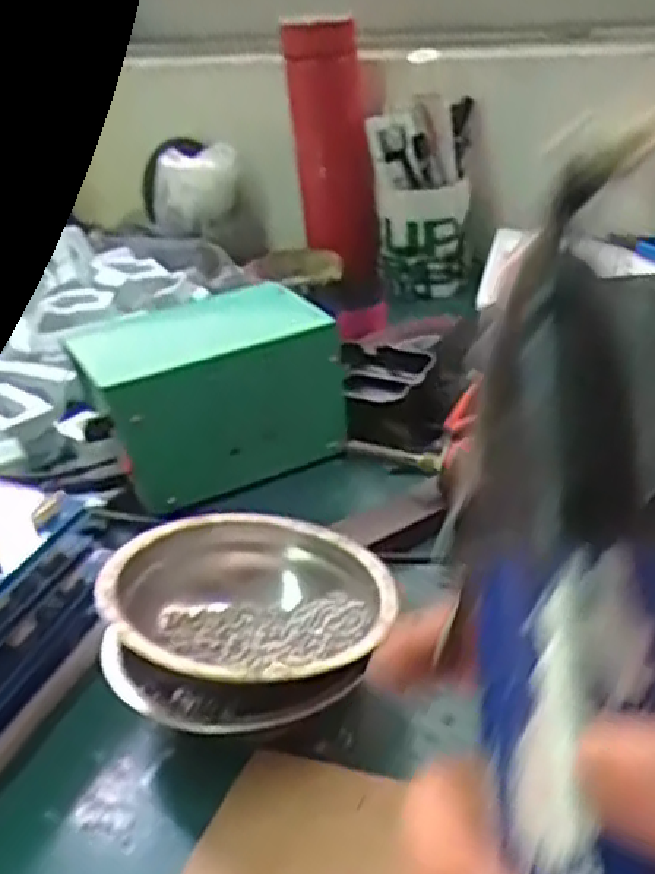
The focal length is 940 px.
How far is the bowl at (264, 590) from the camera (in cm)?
43.0
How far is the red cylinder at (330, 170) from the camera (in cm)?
77.2
